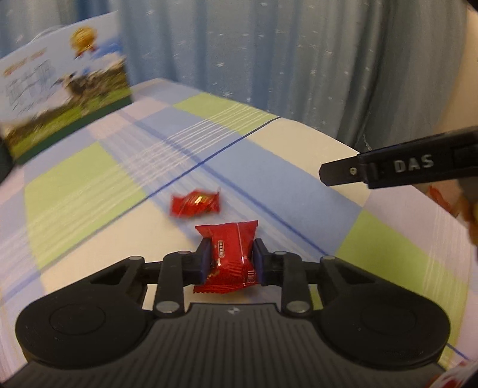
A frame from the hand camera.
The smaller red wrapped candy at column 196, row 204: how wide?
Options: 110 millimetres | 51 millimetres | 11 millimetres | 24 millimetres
24 millimetres
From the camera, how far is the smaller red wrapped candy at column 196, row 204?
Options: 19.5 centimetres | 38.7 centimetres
19.5 centimetres
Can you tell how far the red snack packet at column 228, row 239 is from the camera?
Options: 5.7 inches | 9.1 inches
5.7 inches
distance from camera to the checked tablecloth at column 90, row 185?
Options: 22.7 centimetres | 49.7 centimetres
22.7 centimetres
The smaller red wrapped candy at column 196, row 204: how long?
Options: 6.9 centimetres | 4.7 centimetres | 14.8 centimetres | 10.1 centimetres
4.7 centimetres
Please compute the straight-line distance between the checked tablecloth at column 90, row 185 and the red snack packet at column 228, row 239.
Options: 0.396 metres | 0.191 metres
0.191 metres
